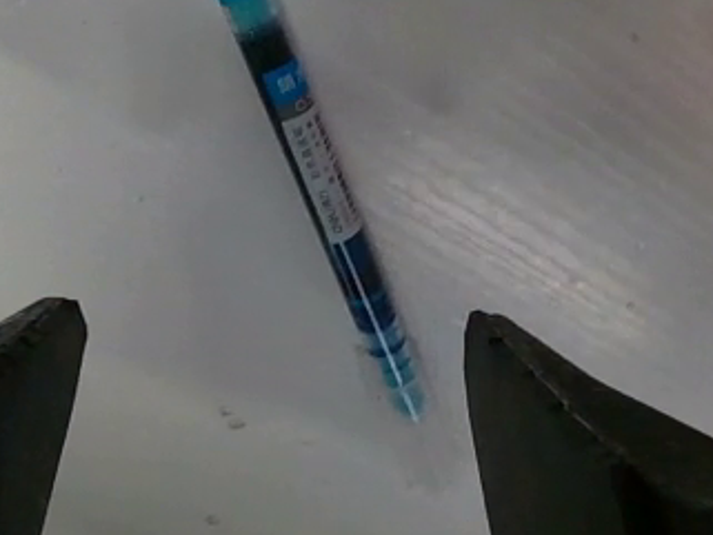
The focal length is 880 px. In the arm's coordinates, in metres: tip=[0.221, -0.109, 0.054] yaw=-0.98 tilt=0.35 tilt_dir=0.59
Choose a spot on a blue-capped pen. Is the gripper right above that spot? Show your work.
Blue-capped pen: pixel (318, 189)
Spot straight below the gripper: (276, 197)
Error right in the image ≈ 0.009 m
Error up in the image ≈ 0.004 m
Image right, in the arm's axes = (cos(yaw), sin(yaw)) = (cos(-0.98), sin(-0.98)) = (0.557, -0.830)
Image up, in the arm's axes = (-sin(yaw), cos(yaw)) = (0.830, 0.557)
Move = error right · image right + error up · image up = 0.009 · (0.557, -0.830) + 0.004 · (0.830, 0.557) = (0.008, -0.005) m
Target = tip + move = (0.221, -0.109) + (0.008, -0.005) = (0.229, -0.114) m
Distance to move = √(0.008² + (-0.005)²) = 0.009 m
Lined up (within 0.02 m)? 0.009 < 0.02, so yes
